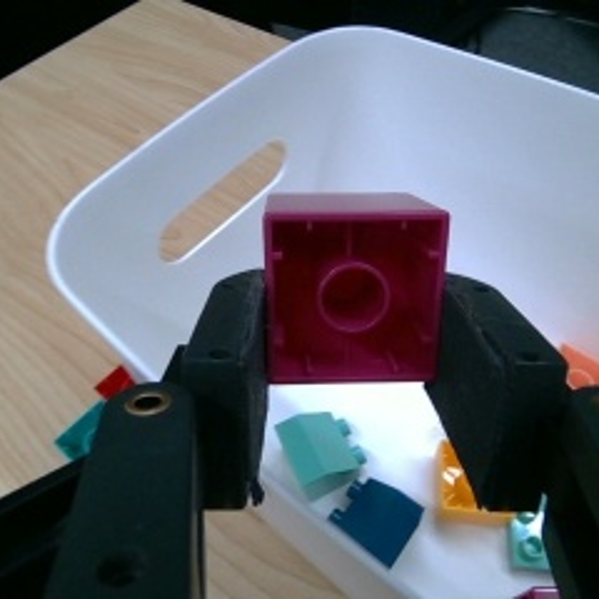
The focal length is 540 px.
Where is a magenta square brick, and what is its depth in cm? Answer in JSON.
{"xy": [353, 300], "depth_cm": 10.2}
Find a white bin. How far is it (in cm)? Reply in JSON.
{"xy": [550, 160], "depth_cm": 22.9}
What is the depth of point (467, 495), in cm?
23.5
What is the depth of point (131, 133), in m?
0.45
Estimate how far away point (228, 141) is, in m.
0.23
